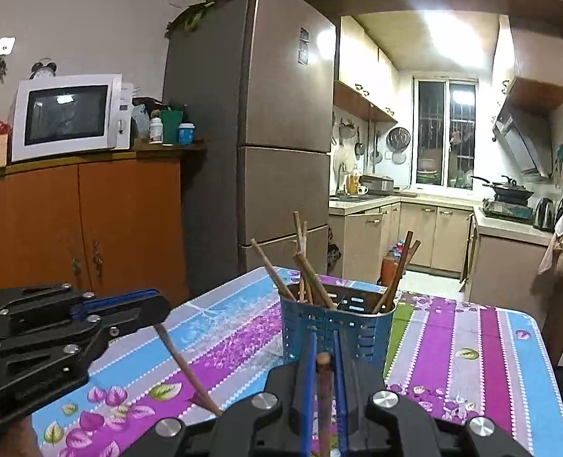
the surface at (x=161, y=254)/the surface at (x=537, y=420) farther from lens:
surface at (x=161, y=254)
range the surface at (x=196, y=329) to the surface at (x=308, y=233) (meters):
0.856
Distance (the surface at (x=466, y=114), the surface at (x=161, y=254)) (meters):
3.479
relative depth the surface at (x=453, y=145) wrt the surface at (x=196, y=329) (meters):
2.560
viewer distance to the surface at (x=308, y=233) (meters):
1.357
